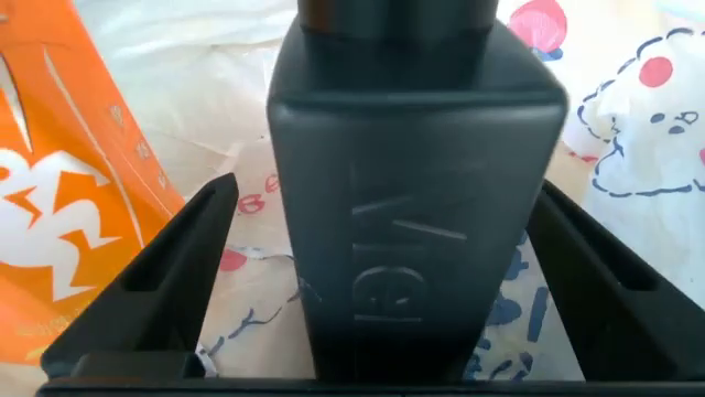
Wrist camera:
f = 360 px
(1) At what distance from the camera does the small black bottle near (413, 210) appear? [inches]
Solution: 2.1 inches.
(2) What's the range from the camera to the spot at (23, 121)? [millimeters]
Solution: 69 millimeters.
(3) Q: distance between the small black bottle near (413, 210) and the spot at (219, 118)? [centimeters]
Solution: 19.8 centimeters.
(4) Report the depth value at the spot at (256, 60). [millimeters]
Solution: 247 millimeters.
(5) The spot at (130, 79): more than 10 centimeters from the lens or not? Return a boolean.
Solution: True
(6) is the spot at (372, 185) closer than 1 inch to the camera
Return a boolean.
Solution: False
